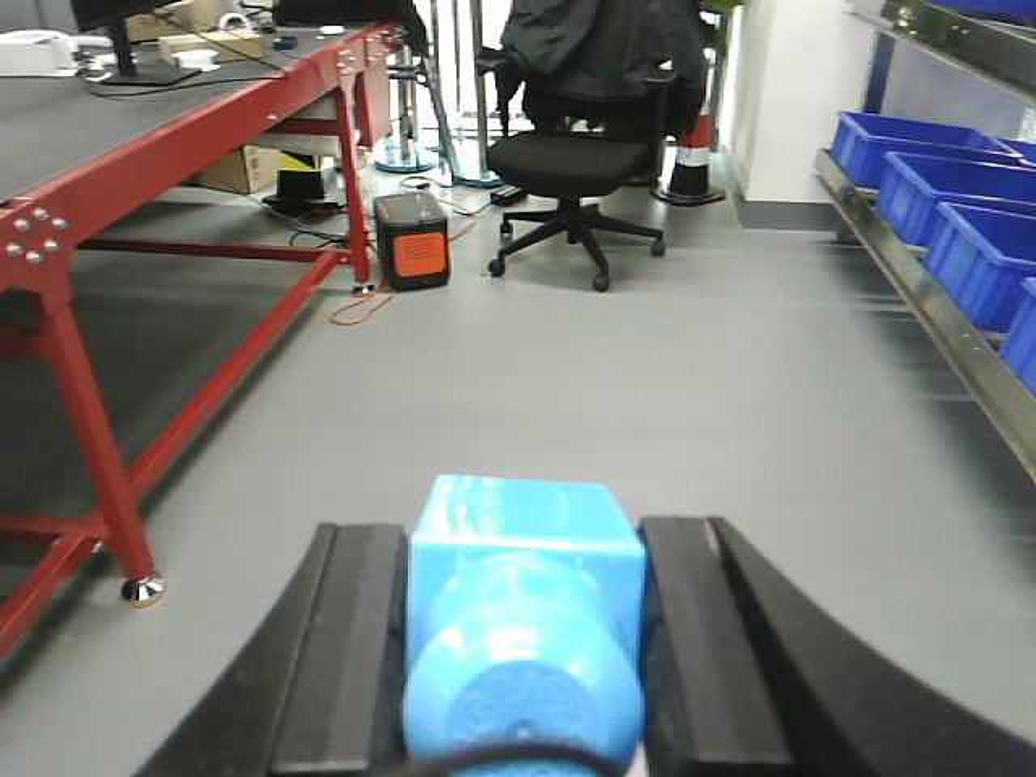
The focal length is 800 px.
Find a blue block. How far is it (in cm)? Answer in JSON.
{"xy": [518, 649], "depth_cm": 8.3}
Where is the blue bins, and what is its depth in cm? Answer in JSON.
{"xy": [955, 212], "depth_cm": 184.9}
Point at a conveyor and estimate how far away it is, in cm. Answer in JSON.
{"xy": [944, 311], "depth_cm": 179.4}
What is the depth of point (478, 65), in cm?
269.1
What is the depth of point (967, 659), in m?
1.414
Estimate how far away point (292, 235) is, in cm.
310.6
